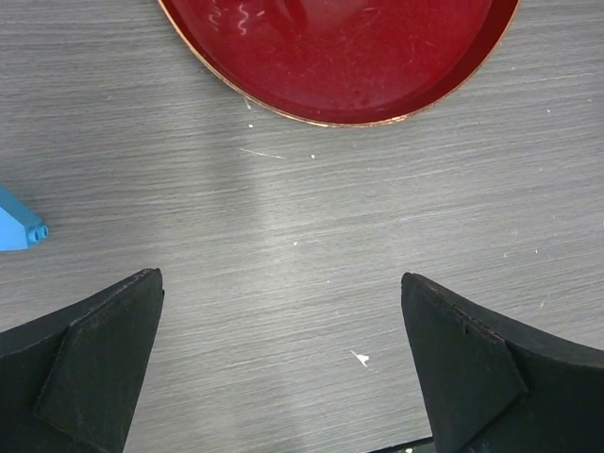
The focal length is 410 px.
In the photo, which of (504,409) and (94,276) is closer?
(504,409)

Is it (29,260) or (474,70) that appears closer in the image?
(29,260)

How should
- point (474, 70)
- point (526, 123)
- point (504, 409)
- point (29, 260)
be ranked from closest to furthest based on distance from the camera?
point (504, 409) < point (29, 260) < point (474, 70) < point (526, 123)

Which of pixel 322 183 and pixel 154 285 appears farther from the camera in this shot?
pixel 322 183

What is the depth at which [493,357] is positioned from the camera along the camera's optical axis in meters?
0.084

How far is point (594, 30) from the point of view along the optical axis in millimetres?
375

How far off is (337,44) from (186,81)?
0.121m

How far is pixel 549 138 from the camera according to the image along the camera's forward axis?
38.3 cm

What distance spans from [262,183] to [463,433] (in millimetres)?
256

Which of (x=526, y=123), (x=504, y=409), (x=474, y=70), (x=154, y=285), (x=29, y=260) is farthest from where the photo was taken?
(x=526, y=123)

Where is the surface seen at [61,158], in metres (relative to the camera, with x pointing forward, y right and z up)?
(0.293, -0.177, 0.051)

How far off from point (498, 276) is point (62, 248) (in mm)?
383

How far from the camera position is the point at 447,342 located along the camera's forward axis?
108mm

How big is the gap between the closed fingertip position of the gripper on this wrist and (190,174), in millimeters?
194

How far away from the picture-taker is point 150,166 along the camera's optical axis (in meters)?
0.308

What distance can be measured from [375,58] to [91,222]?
0.257 meters

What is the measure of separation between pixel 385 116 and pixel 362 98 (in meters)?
0.025

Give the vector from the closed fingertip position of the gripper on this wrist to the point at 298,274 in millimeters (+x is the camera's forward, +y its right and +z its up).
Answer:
(200, 5, -22)

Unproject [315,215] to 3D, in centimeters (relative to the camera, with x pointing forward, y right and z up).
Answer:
(34.4, 1.1, 0.9)

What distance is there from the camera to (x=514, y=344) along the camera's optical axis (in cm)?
8.1

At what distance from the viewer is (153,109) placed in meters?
0.302

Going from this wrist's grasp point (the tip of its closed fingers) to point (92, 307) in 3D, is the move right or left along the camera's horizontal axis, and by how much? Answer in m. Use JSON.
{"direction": "left", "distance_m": 0.046}

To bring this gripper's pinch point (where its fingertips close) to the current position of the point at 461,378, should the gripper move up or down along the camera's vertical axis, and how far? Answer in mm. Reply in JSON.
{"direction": "down", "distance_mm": 18}

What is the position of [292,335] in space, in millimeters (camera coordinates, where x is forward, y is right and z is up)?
(357, -9, -95)

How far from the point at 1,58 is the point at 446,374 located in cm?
33.6

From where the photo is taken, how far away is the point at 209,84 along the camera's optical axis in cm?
30.8

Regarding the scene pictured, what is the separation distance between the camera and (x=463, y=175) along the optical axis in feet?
1.210
